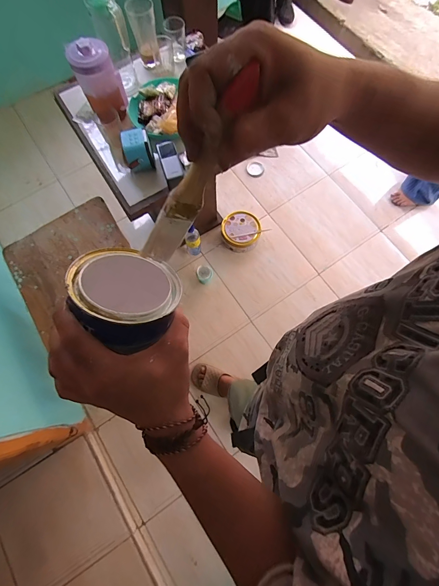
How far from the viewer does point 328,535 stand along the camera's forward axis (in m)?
0.189

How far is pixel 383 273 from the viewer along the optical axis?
143.9 cm

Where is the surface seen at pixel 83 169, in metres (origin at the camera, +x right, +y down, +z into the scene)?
(-0.745, -0.676, 1.603)

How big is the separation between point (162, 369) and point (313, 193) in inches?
54.05

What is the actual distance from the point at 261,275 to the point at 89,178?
1.025 m

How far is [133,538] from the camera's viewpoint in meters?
1.057

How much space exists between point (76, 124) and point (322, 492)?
1.124 metres

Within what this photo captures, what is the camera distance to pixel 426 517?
0.146 m

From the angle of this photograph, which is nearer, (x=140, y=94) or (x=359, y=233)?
(x=140, y=94)

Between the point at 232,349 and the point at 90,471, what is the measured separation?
0.783 metres

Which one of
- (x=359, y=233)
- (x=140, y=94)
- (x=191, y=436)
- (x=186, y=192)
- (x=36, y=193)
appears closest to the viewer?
(x=186, y=192)

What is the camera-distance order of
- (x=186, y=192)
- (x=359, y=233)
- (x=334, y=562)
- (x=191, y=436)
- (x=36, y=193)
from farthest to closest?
1. (x=36, y=193)
2. (x=359, y=233)
3. (x=191, y=436)
4. (x=186, y=192)
5. (x=334, y=562)

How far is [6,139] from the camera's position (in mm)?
1755

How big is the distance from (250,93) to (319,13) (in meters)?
2.581

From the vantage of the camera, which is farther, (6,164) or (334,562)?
(6,164)

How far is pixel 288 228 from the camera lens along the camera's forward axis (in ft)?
4.699

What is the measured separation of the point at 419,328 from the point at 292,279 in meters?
1.209

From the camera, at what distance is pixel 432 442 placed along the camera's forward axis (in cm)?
15.5

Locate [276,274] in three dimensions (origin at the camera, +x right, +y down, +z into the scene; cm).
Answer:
(27.4, -8.9, 140.6)

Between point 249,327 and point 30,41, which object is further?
point 30,41

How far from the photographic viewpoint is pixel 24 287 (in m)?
1.032

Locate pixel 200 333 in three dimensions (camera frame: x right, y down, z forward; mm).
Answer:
(-83, 182, 1312)

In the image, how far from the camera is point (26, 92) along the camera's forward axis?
2013 millimetres
